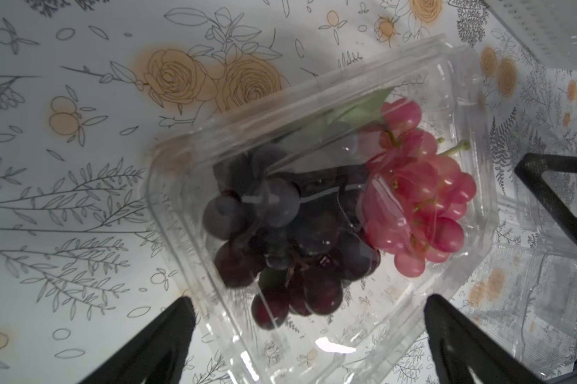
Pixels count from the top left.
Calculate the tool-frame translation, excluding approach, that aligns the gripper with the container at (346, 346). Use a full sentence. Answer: To line the gripper up with the container at (346, 346) in its own frame, it should move 0.034 m to the right and 0.128 m down.
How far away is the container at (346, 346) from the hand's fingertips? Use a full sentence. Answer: Measured from the fingertips, the container at (346, 346) is 0.143 m away.
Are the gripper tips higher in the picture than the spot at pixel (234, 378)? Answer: Yes.
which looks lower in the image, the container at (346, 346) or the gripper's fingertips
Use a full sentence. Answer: In the image, the container at (346, 346) appears lower than the gripper's fingertips.
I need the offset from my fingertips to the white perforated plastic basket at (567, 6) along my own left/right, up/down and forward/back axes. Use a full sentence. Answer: The hand-frame displacement from the fingertips to the white perforated plastic basket is 0.207 m to the right, 0.112 m up and 0.161 m forward.
